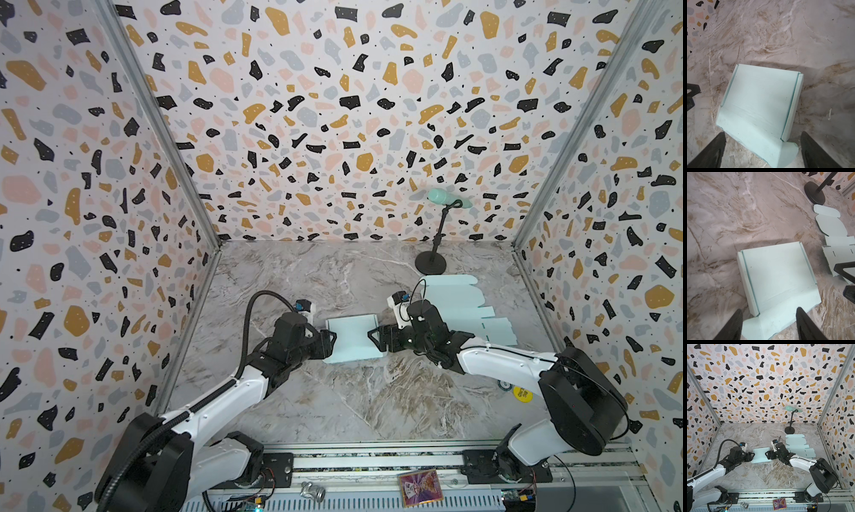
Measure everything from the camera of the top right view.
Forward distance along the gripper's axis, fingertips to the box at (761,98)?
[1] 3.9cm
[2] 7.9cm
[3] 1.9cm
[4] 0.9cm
[2] 7.9cm
